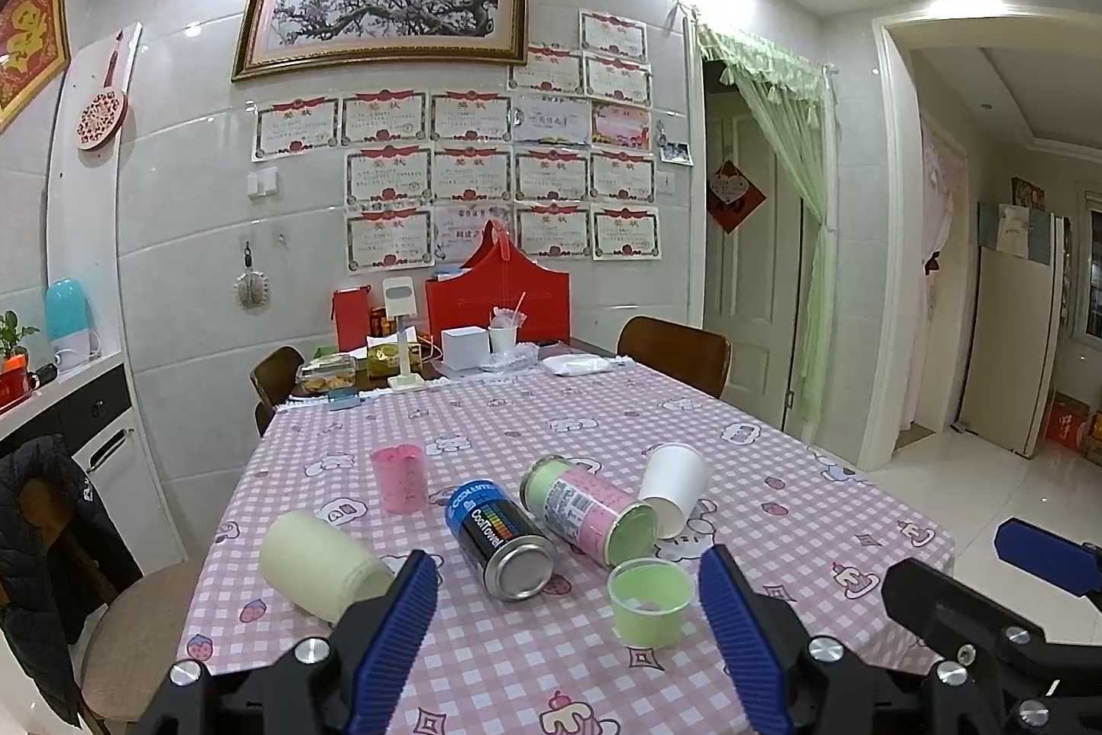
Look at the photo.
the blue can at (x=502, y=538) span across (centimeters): 6
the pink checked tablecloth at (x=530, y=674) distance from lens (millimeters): 303
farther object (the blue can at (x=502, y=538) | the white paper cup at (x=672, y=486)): white paper cup
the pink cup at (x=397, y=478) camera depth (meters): 0.48
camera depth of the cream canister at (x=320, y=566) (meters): 0.31
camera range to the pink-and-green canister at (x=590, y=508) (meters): 0.40
